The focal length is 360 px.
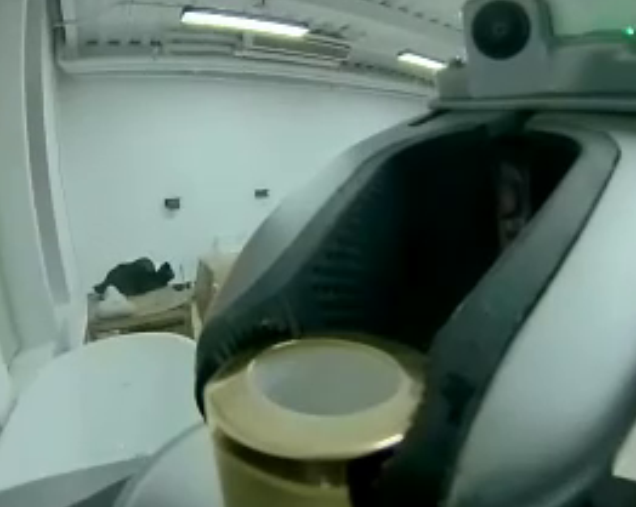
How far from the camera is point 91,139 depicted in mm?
3466

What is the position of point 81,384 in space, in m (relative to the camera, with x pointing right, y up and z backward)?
(-0.945, -0.508, -1.249)

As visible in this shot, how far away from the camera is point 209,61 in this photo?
368.2 centimetres

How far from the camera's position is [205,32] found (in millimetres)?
3617

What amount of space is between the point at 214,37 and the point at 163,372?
12.314 ft

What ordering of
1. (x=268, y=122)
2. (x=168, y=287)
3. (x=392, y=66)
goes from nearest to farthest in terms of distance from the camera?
(x=168, y=287) < (x=268, y=122) < (x=392, y=66)

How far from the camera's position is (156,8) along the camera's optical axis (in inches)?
115.85

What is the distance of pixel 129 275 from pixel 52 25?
242.9 cm

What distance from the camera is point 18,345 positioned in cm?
153.3

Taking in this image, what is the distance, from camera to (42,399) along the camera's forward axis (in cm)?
99.0

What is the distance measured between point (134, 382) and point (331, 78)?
4.399m

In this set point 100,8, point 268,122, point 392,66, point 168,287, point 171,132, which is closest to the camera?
point 168,287

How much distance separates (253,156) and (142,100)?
4.814 ft

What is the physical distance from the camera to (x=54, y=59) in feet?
9.296

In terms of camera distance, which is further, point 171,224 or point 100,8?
point 171,224

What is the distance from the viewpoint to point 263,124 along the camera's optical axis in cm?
449.6

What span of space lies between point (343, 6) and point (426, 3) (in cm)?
93.0

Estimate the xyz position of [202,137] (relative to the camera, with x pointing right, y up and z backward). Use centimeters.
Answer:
(-134.7, 138.3, -413.3)

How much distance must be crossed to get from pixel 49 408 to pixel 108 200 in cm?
318.2

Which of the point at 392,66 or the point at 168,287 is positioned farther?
the point at 392,66

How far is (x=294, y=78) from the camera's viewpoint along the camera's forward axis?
459.9cm

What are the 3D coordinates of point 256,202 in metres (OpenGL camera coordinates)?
(-0.788, 0.656, -4.624)
